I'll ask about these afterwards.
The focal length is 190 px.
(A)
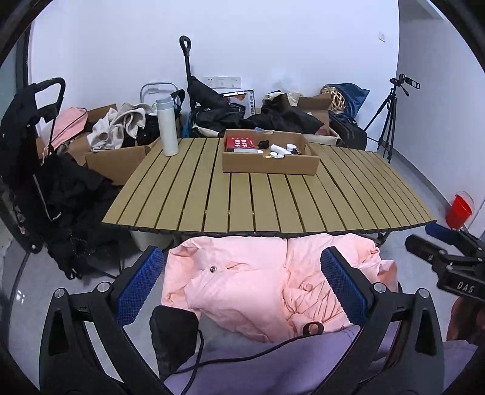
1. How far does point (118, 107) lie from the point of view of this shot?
approximately 1.00 m
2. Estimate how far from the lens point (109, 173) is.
approximately 0.78 m
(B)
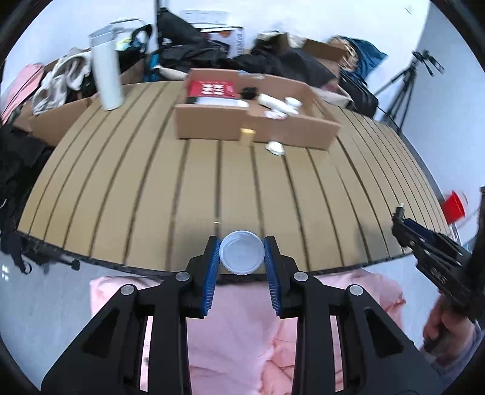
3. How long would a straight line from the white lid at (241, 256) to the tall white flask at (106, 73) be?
approximately 0.47 m
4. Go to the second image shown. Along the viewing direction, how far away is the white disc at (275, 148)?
approximately 0.32 m
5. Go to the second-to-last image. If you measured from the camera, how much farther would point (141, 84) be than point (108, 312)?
approximately 0.89 m
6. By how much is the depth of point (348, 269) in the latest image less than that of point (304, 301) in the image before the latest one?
0.06 m
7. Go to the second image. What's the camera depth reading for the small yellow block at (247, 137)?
approximately 0.31 m
